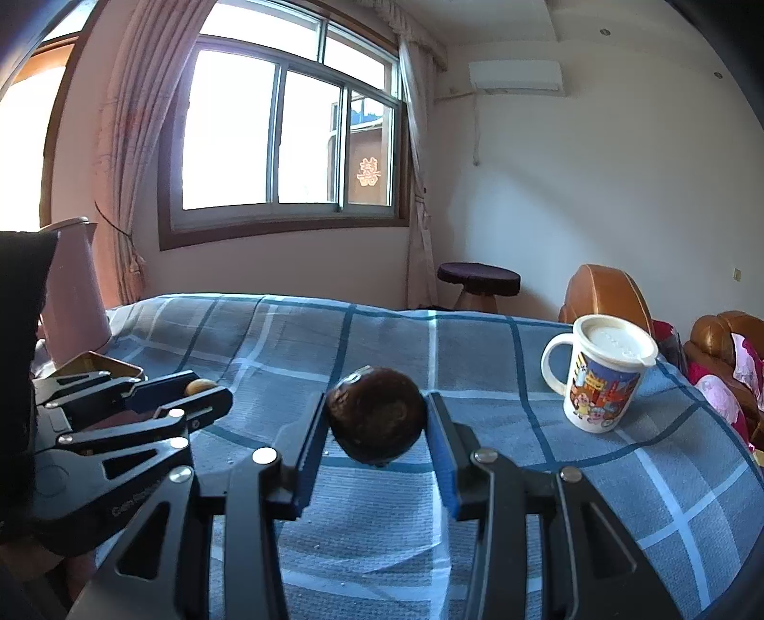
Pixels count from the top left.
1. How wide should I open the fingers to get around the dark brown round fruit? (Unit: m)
I'd put it at 0.039 m.
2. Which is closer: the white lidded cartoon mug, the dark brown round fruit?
The dark brown round fruit is nearer the lens.
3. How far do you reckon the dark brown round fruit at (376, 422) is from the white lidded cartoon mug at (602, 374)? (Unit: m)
roughly 0.223 m
